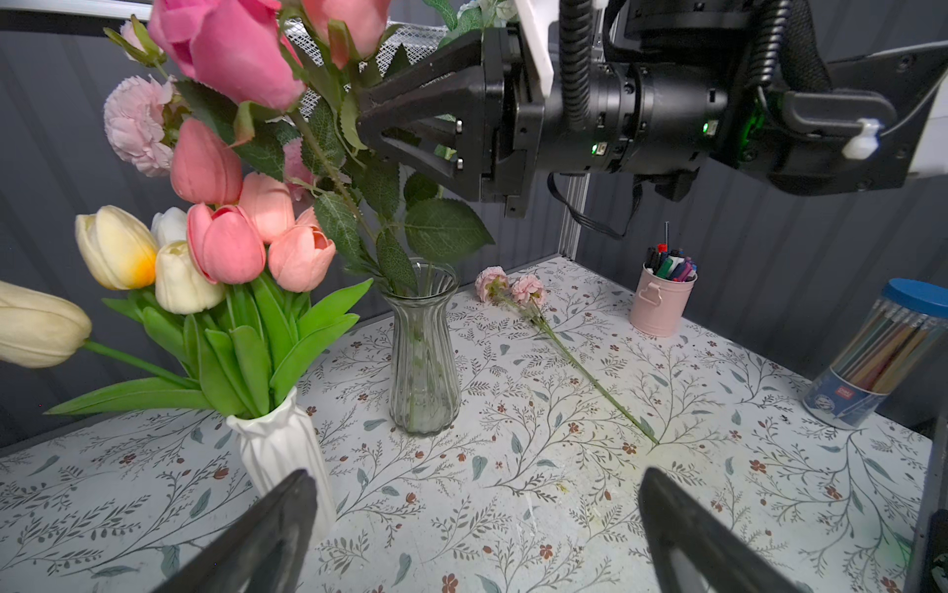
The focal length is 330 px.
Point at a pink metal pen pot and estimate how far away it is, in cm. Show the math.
Position in the image: (659, 301)
Endpoints: (651, 334), (667, 280)
Span in pixels = √((667 − 651)² + (334 − 280)²) = 56 px
Actual span ≈ 10.8 cm
Distance = focal length × actual span ÷ span in pixels = 330 × 10.8 ÷ 56 = 63.6 cm
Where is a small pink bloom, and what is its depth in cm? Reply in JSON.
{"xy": [139, 97], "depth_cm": 25.6}
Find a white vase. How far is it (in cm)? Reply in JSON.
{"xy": [278, 437], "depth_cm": 27.3}
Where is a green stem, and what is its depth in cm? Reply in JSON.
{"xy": [90, 344], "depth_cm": 18.8}
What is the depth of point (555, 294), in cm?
77.5
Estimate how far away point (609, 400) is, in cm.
52.0
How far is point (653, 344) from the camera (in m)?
0.636
